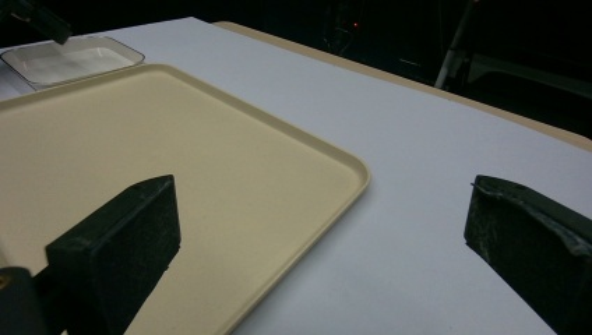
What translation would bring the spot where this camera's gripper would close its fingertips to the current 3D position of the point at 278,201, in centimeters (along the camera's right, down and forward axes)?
(-2.4, 2.4, 15.4)

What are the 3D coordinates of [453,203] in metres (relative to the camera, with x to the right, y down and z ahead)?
(0.149, 0.034, 0.285)

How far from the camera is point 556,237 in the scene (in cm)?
6.3

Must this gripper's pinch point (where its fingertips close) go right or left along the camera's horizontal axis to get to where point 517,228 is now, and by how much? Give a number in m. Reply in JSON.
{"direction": "right", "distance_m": 0.044}

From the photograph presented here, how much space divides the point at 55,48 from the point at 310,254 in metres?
0.54

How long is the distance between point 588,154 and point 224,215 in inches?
17.40

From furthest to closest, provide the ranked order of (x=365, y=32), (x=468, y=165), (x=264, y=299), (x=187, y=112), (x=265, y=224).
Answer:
(x=365, y=32)
(x=187, y=112)
(x=468, y=165)
(x=265, y=224)
(x=264, y=299)

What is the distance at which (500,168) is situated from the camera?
0.34 meters

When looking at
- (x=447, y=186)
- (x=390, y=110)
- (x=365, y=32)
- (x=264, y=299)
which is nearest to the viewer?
(x=264, y=299)

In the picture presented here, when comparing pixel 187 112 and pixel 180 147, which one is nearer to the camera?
pixel 180 147

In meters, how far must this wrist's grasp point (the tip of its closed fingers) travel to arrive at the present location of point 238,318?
0.11

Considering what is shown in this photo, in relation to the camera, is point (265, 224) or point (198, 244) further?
point (265, 224)

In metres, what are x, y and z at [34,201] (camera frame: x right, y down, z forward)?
(-0.214, 0.028, 0.246)

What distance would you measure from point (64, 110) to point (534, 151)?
56.4 cm

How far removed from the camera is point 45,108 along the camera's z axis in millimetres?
356

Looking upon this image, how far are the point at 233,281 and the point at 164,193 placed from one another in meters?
0.14

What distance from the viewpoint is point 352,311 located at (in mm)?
197

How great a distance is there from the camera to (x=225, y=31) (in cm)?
64.9

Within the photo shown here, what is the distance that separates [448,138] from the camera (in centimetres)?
37.4

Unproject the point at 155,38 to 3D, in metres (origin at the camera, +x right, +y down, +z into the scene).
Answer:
(-0.270, -0.249, 0.583)

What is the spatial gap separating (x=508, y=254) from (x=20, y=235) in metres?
0.29

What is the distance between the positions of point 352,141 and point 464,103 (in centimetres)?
23.1

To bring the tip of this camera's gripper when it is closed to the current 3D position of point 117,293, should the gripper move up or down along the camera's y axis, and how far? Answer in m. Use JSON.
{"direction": "down", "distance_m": 0.020}

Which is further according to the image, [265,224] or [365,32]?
[365,32]

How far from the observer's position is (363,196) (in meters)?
0.28

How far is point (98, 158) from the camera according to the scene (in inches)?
11.56

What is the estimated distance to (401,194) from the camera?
28.9 centimetres
